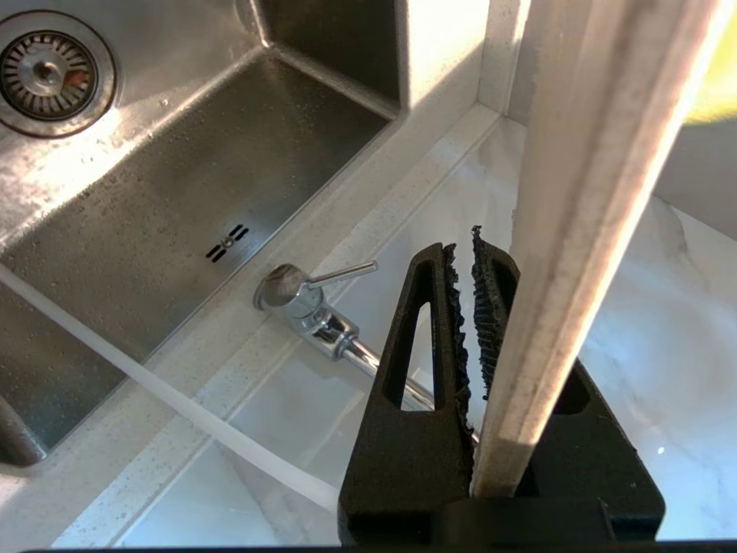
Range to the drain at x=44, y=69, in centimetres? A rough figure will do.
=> About 48 cm
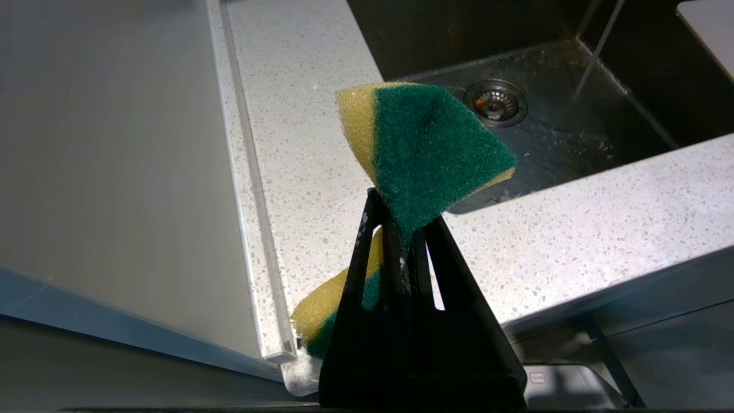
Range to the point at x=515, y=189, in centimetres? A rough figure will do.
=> About 61 cm
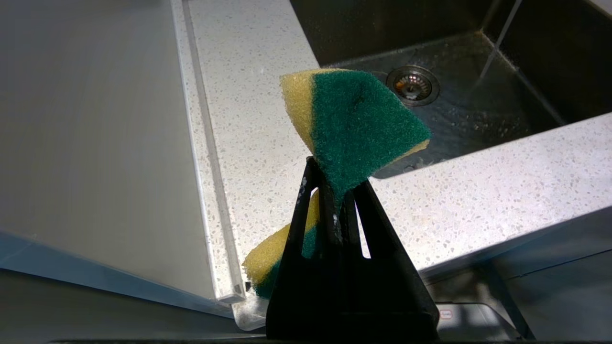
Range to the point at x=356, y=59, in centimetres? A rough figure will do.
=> About 72 cm
